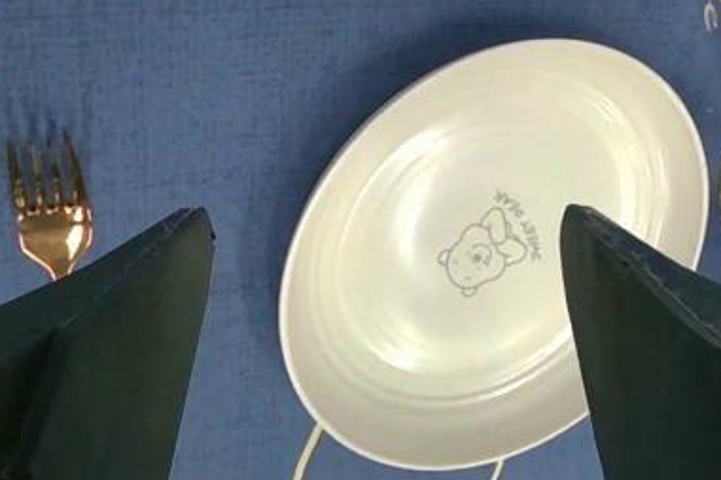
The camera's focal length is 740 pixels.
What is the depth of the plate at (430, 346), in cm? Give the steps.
Physical span ≈ 19.5 cm
Edge pixels: (345, 443), (629, 56)
Span in the image = √((629 - 345)² + (443 - 56)²) = 480 px
Distance = focal length × physical span / span in the image = 740 × 19.5 / 480 = 30.1 cm
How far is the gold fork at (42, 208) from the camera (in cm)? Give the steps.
Physical span ≈ 2.2 cm
Edge pixels: (18, 212), (87, 201)
Span in the image = √((87 - 18)² + (212 - 201)²) = 70 px
Distance = focal length × physical span / span in the image = 740 × 2.2 / 70 = 23.3 cm
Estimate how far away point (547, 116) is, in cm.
30.7
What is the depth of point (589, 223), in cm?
13.2
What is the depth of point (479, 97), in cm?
28.7
